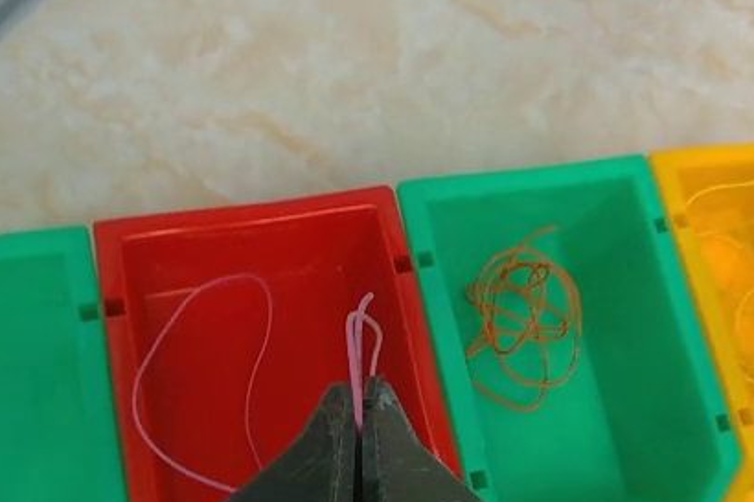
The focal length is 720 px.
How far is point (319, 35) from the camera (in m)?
0.40
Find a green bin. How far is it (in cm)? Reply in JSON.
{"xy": [598, 436], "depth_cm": 36.7}
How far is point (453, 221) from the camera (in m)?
0.32
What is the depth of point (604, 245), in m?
0.35
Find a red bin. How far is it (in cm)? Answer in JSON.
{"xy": [254, 243], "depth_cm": 30.4}
